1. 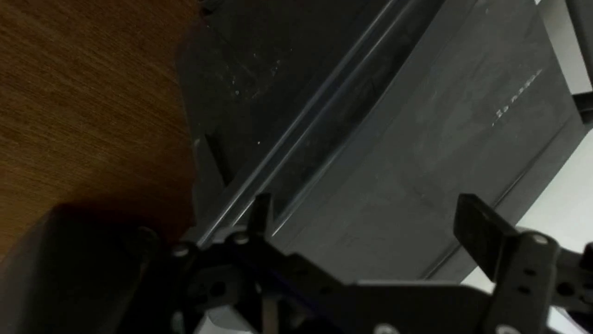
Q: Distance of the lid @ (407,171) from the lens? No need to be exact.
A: About 17 inches
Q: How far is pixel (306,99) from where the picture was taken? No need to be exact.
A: About 15 inches
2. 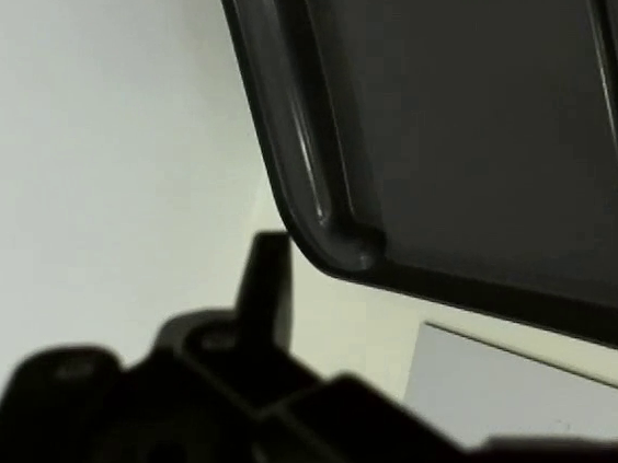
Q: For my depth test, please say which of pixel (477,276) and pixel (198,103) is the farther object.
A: Pixel (198,103)
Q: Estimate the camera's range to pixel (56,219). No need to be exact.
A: About 28 inches
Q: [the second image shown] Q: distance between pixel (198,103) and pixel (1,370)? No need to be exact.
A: About 11 inches
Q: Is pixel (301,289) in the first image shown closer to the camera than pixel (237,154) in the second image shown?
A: Yes
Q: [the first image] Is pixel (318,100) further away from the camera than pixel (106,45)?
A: No
